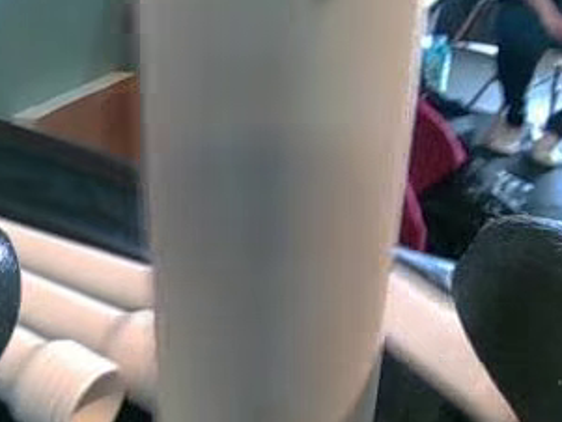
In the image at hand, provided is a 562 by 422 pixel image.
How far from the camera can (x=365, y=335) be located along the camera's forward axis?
3.05 inches

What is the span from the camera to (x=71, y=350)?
1.148 feet

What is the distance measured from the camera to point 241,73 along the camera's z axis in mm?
62

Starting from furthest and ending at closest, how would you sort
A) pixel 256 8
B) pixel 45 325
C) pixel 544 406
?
1. pixel 45 325
2. pixel 544 406
3. pixel 256 8

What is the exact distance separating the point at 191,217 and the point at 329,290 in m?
0.015

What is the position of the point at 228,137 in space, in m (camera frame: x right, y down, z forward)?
(-0.004, -0.006, 0.064)

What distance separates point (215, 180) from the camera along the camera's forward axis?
2.62 inches

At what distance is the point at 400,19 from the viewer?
64 millimetres

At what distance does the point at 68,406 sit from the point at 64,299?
8.7cm

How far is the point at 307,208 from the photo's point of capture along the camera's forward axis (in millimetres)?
68

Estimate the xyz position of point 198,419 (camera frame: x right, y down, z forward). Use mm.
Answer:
(-9, 22, 79)

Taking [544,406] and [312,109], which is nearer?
[312,109]

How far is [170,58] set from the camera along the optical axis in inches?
2.49

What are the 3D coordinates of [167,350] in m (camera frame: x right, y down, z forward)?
(-0.012, 0.015, 0.078)

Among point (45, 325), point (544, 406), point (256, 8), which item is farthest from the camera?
point (45, 325)

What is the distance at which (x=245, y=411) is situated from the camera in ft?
0.254

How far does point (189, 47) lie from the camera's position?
62 millimetres

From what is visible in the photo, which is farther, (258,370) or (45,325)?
(45,325)

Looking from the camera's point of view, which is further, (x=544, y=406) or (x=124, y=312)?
(x=124, y=312)

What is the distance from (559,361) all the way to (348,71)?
4.2 cm

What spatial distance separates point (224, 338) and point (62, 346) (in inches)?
11.76
